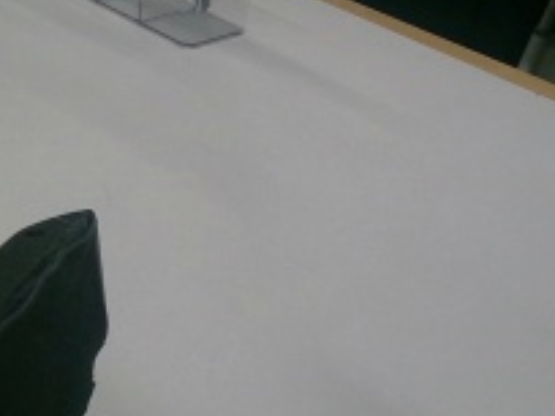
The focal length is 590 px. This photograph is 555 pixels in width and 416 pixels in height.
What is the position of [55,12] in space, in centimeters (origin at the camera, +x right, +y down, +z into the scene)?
(-13.8, -12.2, 37.0)

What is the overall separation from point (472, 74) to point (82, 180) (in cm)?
30.2

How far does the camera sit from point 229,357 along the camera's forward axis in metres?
0.18

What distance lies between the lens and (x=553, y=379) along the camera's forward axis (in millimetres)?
204

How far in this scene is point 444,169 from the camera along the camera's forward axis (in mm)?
306

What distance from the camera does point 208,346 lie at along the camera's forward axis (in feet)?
0.61

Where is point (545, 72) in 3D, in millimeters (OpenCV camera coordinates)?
(762, -386, 1655)

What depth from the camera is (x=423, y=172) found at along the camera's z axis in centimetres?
30.0

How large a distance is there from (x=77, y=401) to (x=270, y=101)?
260mm

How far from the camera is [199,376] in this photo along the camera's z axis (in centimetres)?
17.7

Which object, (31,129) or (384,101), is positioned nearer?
(31,129)

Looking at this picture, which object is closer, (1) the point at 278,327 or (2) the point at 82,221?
(2) the point at 82,221

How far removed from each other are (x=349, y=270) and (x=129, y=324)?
8.6cm

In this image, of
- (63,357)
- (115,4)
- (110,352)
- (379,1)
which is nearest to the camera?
(63,357)

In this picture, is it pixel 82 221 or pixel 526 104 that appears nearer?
pixel 82 221

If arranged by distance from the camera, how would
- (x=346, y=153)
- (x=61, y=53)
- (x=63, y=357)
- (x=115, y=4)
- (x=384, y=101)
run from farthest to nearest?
(x=115, y=4) → (x=384, y=101) → (x=61, y=53) → (x=346, y=153) → (x=63, y=357)

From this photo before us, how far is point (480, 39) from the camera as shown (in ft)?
5.54

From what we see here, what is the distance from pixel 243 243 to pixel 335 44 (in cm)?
23.8

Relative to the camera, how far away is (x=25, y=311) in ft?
0.23

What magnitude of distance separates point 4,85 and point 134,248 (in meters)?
0.13

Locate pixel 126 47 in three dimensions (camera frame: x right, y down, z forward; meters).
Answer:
(-0.089, -0.095, 0.350)

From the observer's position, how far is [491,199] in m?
0.29

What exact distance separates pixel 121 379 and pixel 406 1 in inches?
67.95
